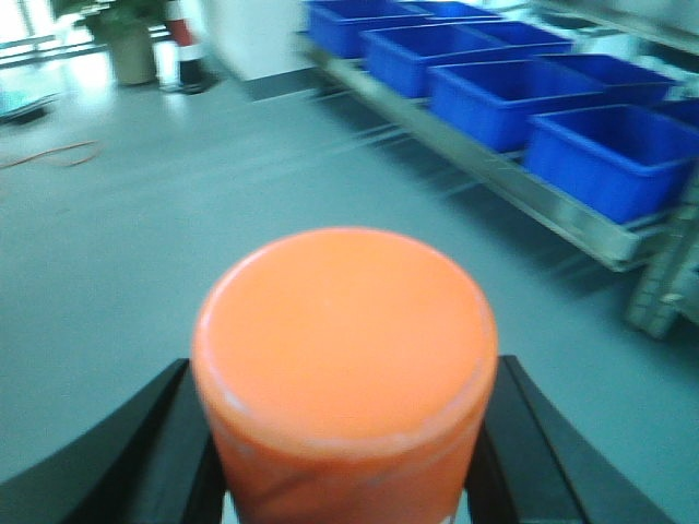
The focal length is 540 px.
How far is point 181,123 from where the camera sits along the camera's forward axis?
2.727m

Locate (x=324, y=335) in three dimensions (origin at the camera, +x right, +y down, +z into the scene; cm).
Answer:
(-0.2, 1.7, 9.1)

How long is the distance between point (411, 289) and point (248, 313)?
3.0 cm

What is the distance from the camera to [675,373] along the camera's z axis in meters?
1.440

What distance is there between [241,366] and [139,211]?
7.005ft

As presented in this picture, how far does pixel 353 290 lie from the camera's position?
0.323 ft

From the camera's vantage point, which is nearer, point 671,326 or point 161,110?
point 671,326

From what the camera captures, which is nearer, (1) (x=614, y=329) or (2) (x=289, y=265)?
(2) (x=289, y=265)

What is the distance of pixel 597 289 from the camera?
5.580 feet

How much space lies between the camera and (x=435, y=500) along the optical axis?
92 millimetres

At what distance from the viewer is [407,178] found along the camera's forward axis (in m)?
2.262

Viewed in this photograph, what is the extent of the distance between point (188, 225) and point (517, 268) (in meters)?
1.171

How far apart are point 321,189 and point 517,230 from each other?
77.7 cm

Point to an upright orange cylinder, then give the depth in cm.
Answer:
(344, 349), 8.9 cm

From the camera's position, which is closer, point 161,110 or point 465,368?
point 465,368

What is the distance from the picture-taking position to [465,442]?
0.088 metres

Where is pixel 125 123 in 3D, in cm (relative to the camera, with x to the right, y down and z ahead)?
(-107.0, -57.7, 274.1)

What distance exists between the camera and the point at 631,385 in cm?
140.9
